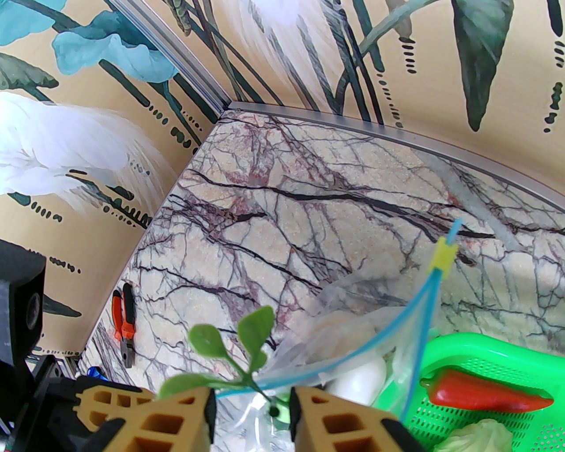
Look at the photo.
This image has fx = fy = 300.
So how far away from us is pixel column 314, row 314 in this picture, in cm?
It's 34.0cm away.
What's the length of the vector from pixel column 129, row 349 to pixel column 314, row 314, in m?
Roughly 0.323m in a straight line.
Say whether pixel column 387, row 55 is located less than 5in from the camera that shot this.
No
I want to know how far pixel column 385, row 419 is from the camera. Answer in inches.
Approximately 2.2in.
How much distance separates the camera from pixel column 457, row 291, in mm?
Depth: 264mm.
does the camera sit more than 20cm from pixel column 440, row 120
Yes
